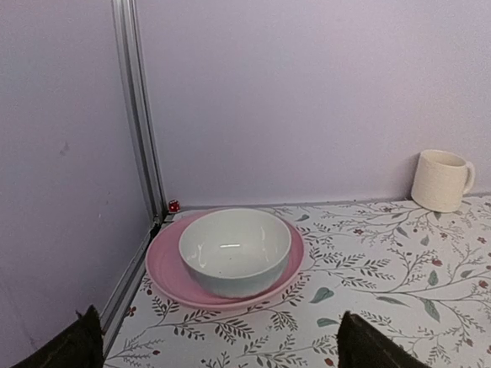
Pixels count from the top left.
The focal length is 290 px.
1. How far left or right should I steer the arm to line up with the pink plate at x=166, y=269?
6.5 centimetres left.
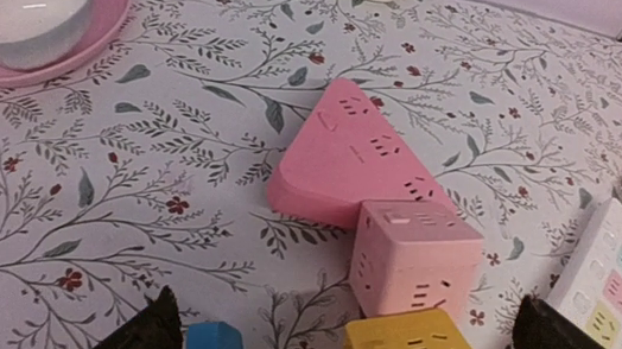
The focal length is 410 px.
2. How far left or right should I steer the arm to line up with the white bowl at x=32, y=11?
28.5 centimetres left.
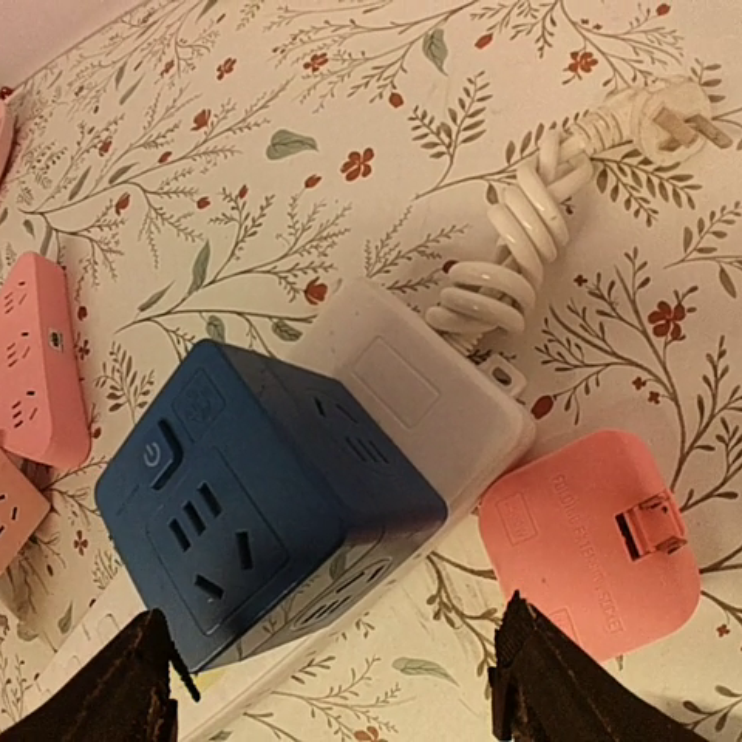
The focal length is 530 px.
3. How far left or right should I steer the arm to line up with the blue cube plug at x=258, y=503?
1.5 centimetres left.
